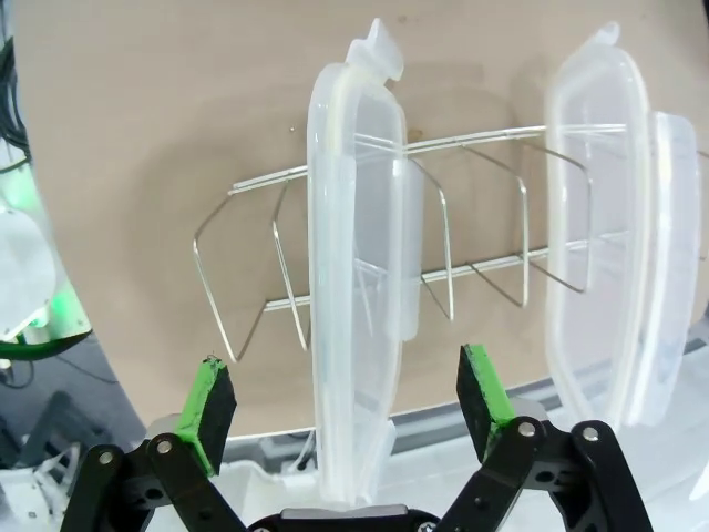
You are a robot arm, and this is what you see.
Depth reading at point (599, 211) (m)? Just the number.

0.274

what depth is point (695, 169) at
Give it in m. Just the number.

0.110

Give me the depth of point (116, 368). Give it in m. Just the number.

0.311

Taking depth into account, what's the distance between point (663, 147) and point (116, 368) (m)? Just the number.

0.409

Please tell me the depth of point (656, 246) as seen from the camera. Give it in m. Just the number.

0.128

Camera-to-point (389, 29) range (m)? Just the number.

0.233

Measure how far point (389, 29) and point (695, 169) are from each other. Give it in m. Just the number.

0.203

